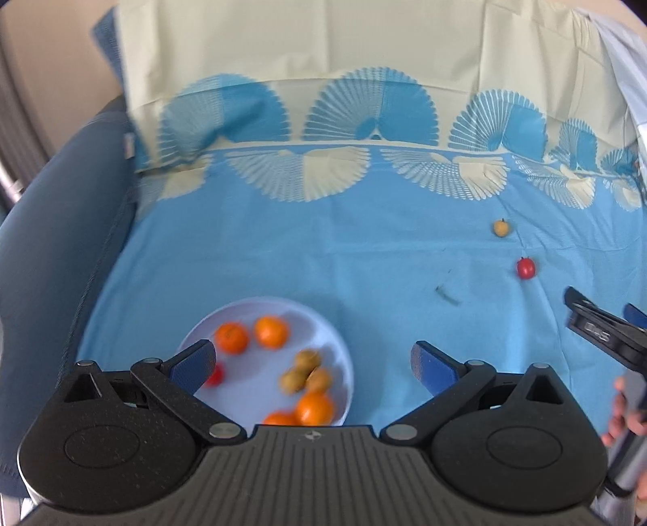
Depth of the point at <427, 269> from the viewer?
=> 380 mm.
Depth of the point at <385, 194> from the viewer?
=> 464 mm.
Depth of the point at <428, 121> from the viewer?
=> 506 mm.
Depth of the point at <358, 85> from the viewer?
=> 460 mm.
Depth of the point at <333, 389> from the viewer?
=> 283 mm.
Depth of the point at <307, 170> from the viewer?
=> 491 mm.
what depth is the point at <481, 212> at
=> 435 mm.
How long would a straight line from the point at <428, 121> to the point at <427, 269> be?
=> 322 mm.
